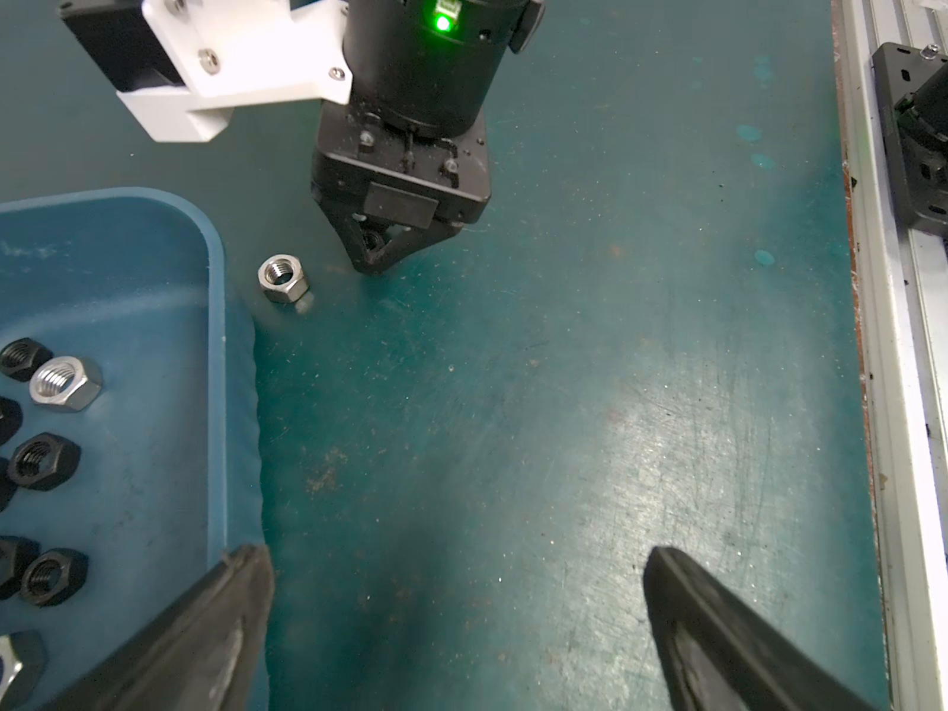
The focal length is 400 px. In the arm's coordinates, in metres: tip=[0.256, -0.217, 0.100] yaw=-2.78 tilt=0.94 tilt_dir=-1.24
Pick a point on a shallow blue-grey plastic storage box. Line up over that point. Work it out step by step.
Shallow blue-grey plastic storage box: pixel (215, 294)
Where the gripper would land: (451, 565)
Error right in the image ≈ -0.094 m
Error up in the image ≈ 0.089 m
Image right, in the arm's axes = (cos(yaw), sin(yaw)) = (cos(-2.78), sin(-2.78)) = (-0.935, -0.354)
Image up, in the arm's axes = (-sin(yaw), cos(yaw)) = (0.354, -0.935)
Move = error right * image right + error up * image up = -0.094 * (-0.935, -0.354) + 0.089 * (0.354, -0.935) = (0.119, -0.050) m
Target = tip + move = (0.256, -0.217) + (0.119, -0.050) = (0.375, -0.267) m
Length of the move = sqrt(0.119^2 + (-0.050)^2) = 0.129 m
Lined up to begin with (within 0.02 m)? 0.129 >= 0.02, so no
